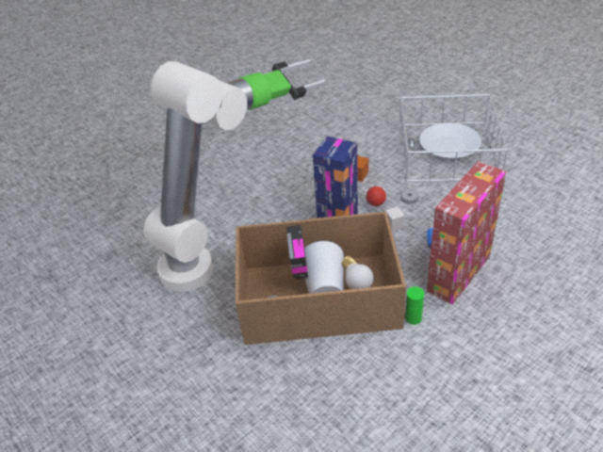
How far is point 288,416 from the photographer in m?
1.06

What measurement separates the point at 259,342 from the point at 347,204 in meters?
0.36

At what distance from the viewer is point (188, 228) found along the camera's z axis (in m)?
1.20

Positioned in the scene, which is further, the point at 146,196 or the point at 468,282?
the point at 146,196

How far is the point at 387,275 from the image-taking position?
1.28 meters

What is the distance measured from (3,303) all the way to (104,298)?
8.30 inches

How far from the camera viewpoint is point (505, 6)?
215.9 centimetres

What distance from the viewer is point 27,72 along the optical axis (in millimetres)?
2037

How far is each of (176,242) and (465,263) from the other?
1.786ft

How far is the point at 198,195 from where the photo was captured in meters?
1.52

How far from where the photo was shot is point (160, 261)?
1.31 meters

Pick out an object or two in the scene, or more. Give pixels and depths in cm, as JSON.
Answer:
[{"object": "bulb", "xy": [357, 274], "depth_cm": 116.2}, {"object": "plate", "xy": [449, 139], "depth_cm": 160.6}, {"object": "block", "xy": [396, 218], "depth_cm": 135.4}, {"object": "gear", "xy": [409, 197], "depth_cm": 143.8}]

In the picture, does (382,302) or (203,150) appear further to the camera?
(203,150)

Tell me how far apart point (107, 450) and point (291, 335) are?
0.37 meters

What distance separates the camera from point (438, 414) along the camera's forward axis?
1.05 meters

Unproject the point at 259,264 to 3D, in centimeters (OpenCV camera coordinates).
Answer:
(-8.8, 8.0, 131.4)

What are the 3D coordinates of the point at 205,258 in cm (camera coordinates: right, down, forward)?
(-19.8, 6.7, 130.6)

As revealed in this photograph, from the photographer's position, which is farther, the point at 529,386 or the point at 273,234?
the point at 273,234
